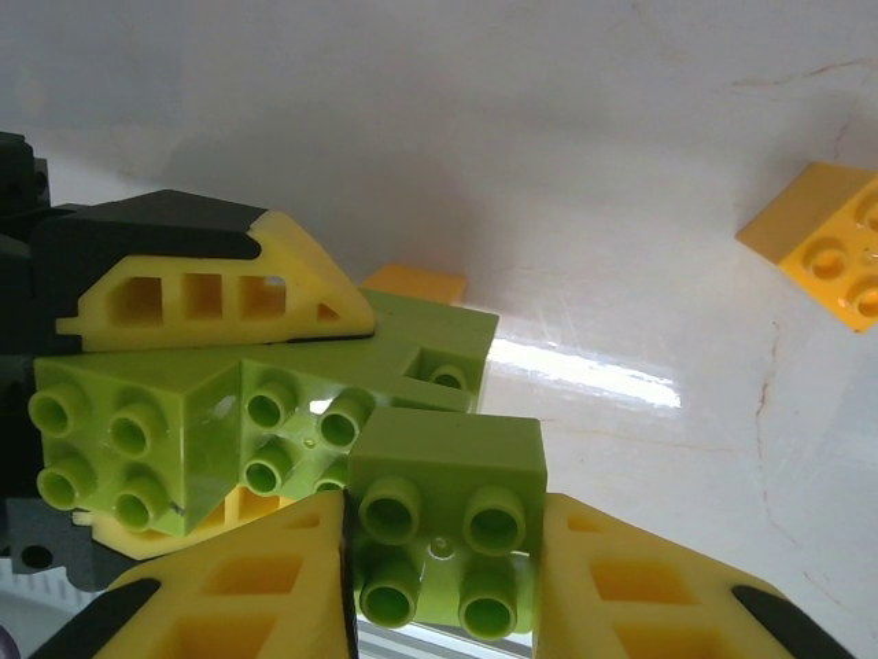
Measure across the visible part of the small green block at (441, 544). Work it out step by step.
True size: about 3.5 cm
Endpoints: (435, 622), (452, 413)
Apparent size = sqrt((452 - 435)^2 + (622 - 413)^2) = 210 px
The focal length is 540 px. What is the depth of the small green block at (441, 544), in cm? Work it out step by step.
Depth = focal length * true size / apparent size = 540 * 3.5 / 210 = 9.0 cm
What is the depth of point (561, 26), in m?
0.17
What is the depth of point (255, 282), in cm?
12.0
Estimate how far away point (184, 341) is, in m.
0.11
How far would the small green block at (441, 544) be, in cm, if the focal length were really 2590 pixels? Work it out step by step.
Depth = focal length * true size / apparent size = 2590 * 3.5 / 210 = 43.2 cm
